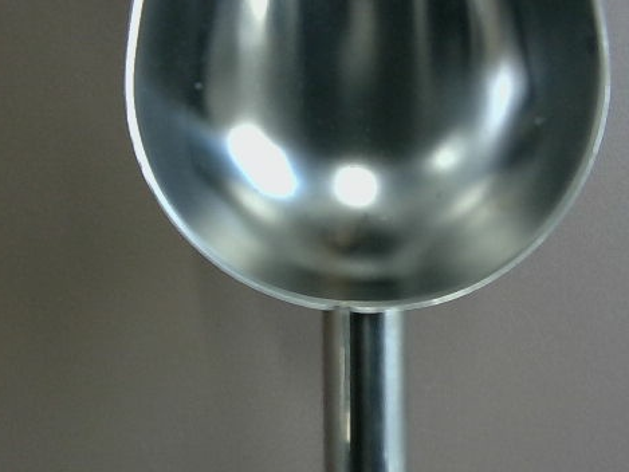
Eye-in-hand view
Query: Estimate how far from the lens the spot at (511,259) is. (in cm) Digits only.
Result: 14.6
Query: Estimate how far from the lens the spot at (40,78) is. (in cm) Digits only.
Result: 20.3
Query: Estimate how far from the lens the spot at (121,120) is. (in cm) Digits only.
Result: 20.7
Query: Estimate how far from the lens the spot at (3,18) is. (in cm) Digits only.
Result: 19.9
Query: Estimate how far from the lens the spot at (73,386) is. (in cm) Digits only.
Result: 22.2
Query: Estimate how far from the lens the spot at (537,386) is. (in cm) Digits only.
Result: 23.4
